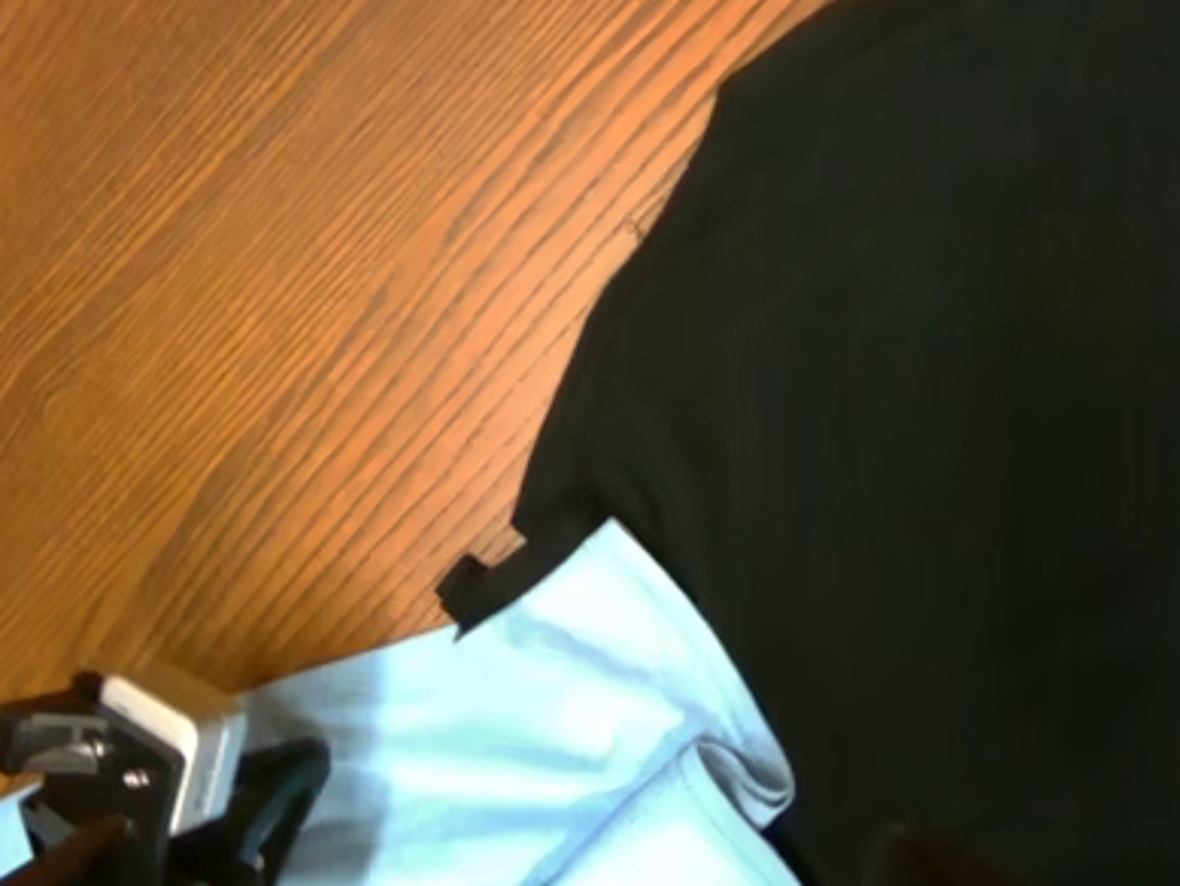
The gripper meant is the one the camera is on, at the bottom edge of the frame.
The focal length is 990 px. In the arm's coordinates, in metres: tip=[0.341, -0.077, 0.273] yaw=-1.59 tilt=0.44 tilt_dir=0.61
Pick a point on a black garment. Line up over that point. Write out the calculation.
Black garment: pixel (1017, 411)
Spot straight below the gripper: (713, 548)
Offset right in the picture ~ 0.100 m
Offset up in the picture ~ 0.051 m
Picture right, in the arm's axes = (cos(yaw), sin(yaw)) = (cos(-1.59), sin(-1.59)) = (-0.019, -1.000)
Picture up, in the arm's axes = (-sin(yaw), cos(yaw)) = (1.000, -0.019)
Move = offset right * picture right + offset up * picture up = 0.100 * (-0.019, -1.000) + 0.051 * (1.000, -0.019) = (0.049, -0.101) m
Goal = tip + move = (0.341, -0.077) + (0.049, -0.101) = (0.390, -0.178) m
Length of the move = sqrt(0.049**2 + (-0.101)**2) = 0.112 m
Lined up already (within 0.02 m)? 0.112 >= 0.02, so no
